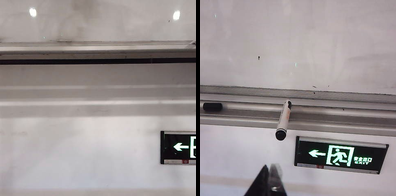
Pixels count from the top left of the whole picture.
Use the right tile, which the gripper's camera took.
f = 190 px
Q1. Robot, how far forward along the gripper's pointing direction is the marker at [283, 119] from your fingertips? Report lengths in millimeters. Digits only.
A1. 166

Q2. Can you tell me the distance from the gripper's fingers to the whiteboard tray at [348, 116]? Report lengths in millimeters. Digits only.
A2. 281

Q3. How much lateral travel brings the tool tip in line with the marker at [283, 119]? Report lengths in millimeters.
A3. right 3

